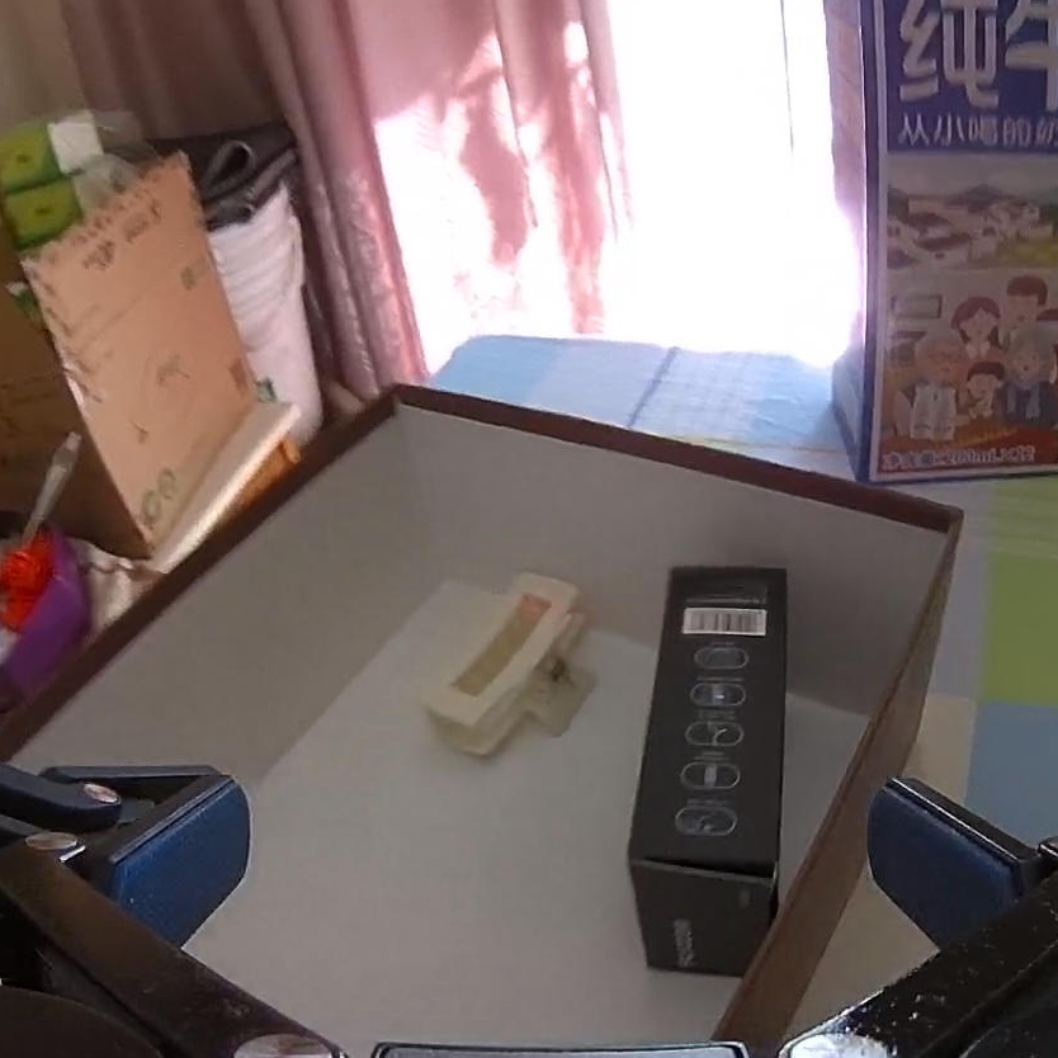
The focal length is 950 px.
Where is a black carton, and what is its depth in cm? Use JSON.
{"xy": [705, 811], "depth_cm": 26.2}
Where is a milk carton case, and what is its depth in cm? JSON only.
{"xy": [1052, 146], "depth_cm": 34.0}
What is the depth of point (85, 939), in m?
0.067
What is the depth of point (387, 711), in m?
0.409
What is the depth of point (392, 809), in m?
0.369
